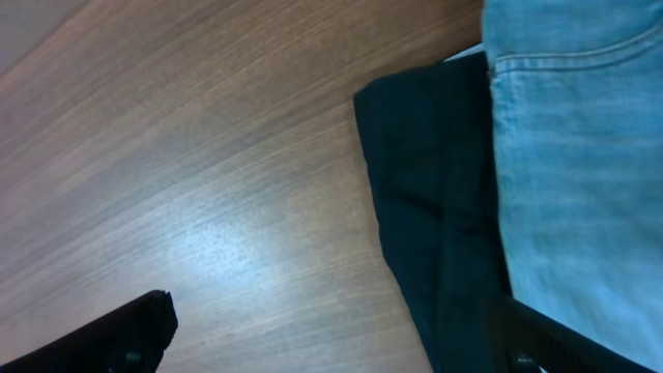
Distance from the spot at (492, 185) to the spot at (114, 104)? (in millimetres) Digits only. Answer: 361
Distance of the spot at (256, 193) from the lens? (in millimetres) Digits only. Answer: 288
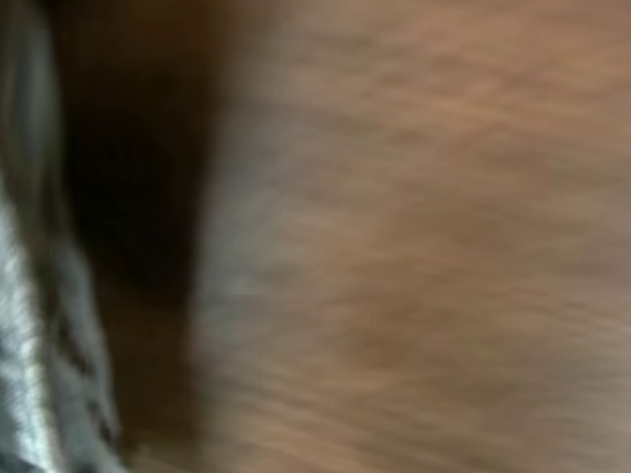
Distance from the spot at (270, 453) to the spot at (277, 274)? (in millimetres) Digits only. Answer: 38
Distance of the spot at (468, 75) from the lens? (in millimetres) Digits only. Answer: 83
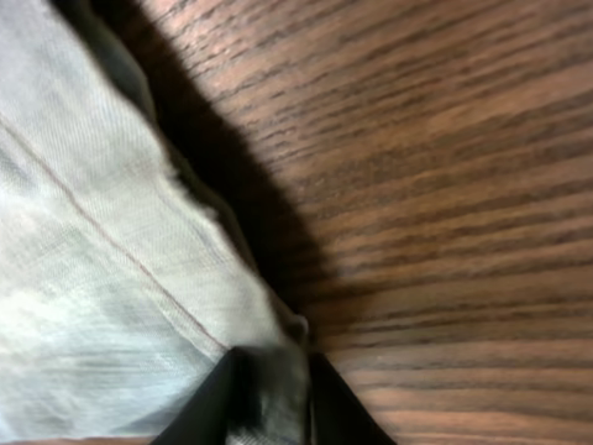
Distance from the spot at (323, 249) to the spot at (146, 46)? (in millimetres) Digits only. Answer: 46
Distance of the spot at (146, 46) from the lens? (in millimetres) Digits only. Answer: 61
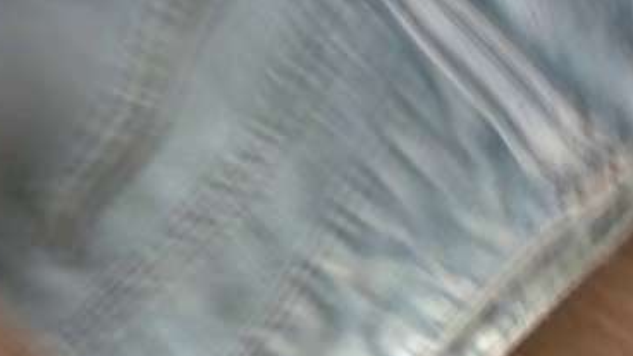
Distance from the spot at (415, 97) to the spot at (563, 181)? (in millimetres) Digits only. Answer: 43
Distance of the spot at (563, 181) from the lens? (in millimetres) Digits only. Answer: 132
